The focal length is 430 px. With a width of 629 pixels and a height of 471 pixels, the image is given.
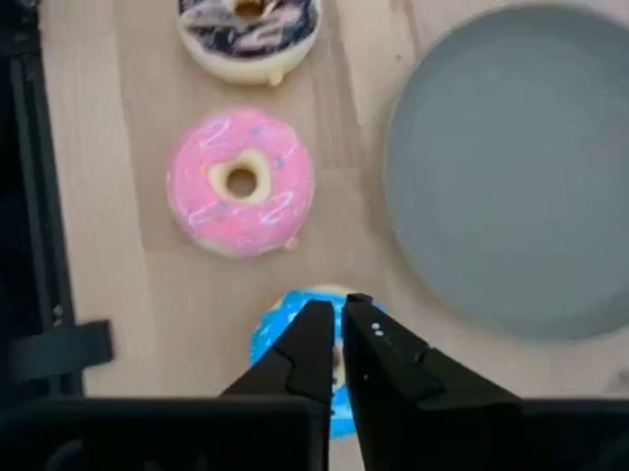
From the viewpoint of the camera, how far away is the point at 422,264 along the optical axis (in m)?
0.25

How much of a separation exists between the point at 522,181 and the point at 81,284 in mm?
274

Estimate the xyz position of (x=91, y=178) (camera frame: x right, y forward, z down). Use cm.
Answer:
(-13.3, 24.5, -3.4)

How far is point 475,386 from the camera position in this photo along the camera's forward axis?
2.45 inches

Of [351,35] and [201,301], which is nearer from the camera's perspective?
[201,301]

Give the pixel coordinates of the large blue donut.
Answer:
(271,329)

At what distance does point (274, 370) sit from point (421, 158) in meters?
0.22

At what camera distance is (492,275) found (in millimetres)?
258

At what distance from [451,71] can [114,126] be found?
20.8cm

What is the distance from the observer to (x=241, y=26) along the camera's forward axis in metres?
0.23

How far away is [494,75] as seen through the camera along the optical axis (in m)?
0.27

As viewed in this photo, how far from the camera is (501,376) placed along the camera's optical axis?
260 mm

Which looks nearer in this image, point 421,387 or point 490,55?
point 421,387

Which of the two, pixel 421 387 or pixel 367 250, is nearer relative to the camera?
pixel 421 387

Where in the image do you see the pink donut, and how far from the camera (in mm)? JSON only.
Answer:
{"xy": [240, 181], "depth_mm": 245}

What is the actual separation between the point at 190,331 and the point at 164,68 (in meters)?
0.16

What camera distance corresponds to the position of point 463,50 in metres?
0.27

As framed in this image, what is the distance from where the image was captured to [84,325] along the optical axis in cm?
23.4

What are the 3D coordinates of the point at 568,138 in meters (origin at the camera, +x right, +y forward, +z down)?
(0.161, 0.276, -0.062)
